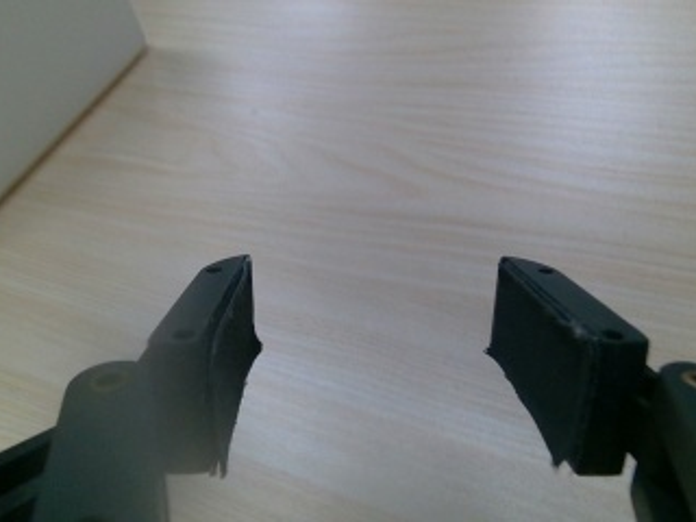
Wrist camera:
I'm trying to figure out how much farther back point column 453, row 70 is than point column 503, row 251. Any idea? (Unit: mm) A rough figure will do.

70 millimetres

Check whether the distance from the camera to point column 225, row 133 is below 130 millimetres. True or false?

false

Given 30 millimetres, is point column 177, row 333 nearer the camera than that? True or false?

false

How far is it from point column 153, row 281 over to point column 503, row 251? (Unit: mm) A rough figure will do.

153 millimetres

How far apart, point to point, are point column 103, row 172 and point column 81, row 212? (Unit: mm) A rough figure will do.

28 millimetres

